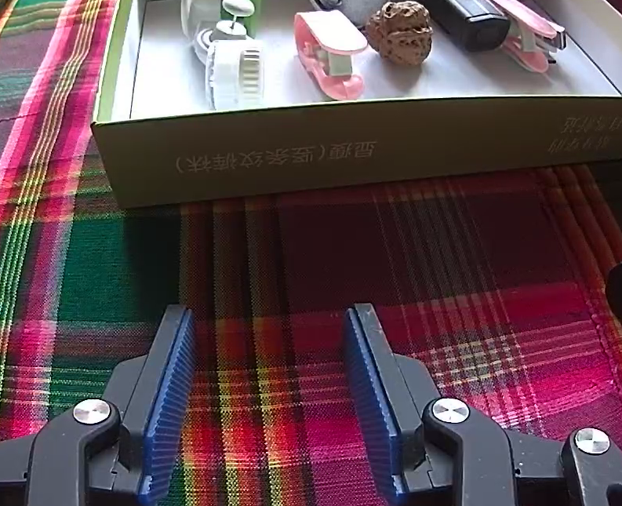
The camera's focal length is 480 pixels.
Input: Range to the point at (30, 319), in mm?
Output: Somewhere near 126 mm.
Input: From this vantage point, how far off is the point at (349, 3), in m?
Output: It's 0.198 m away.
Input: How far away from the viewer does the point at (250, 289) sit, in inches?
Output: 5.4 in.
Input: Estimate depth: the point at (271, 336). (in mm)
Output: Estimated at 131 mm.
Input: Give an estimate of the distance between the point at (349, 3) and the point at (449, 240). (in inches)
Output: It comes to 4.8 in.
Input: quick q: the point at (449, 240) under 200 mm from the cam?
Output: yes
